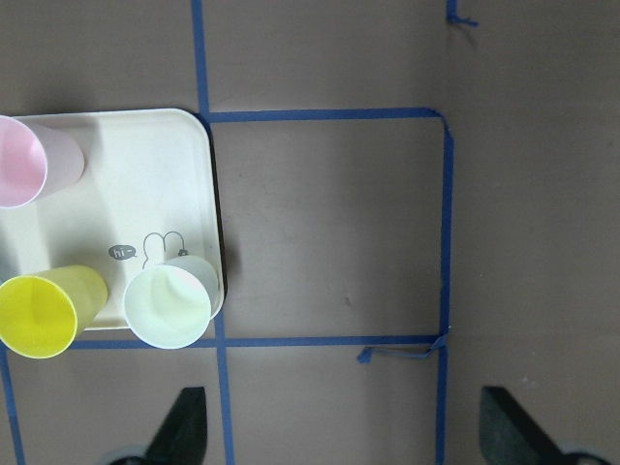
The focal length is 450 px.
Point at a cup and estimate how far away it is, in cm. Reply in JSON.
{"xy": [48, 307], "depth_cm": 45.0}
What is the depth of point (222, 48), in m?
0.430
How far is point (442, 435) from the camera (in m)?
0.505
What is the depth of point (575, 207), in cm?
45.7
